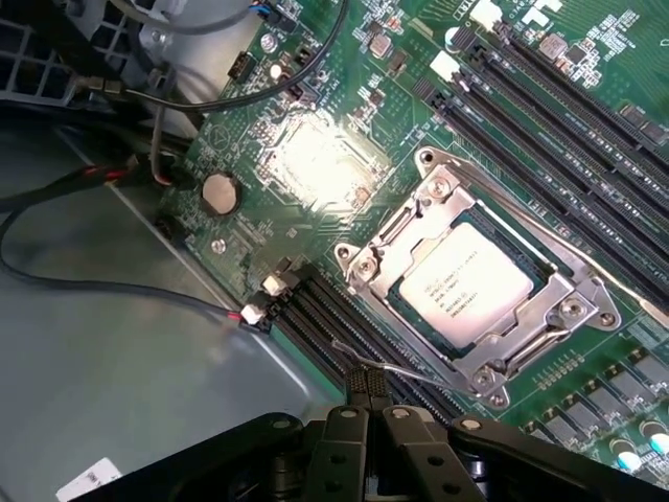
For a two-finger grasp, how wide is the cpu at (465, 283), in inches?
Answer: About 1.6in across.
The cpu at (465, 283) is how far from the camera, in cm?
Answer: Approximately 16.5cm.
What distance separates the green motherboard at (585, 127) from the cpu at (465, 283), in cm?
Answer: Around 7.1cm.
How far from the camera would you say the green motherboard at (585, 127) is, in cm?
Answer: 14.5cm, roughly.
